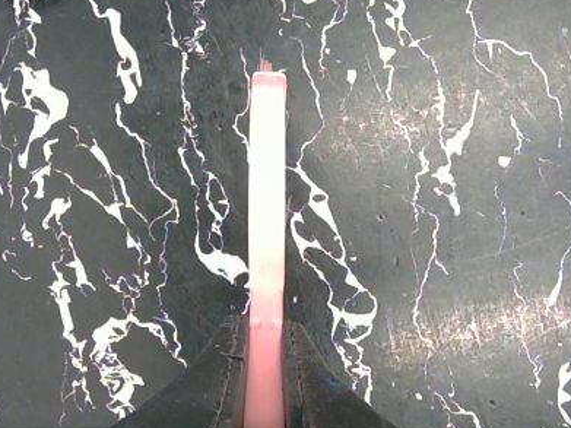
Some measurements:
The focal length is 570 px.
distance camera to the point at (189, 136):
32.0 centimetres
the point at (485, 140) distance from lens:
30.2 centimetres
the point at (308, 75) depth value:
31.2 centimetres
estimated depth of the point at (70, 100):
32.8 centimetres
